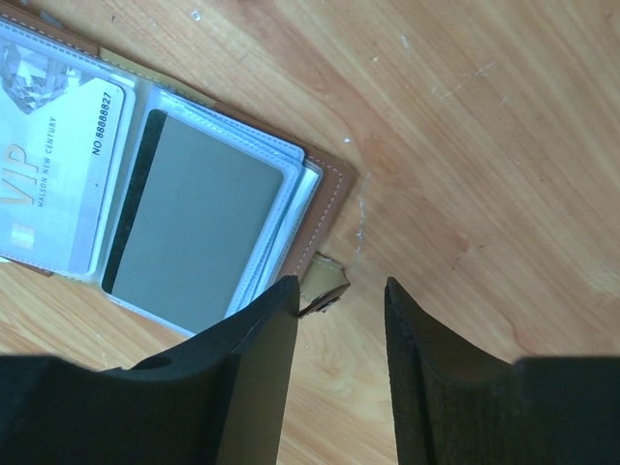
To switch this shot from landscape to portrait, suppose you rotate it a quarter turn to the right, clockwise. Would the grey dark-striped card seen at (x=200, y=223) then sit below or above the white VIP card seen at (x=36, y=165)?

below

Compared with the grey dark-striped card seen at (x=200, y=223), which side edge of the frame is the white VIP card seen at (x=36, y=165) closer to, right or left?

left

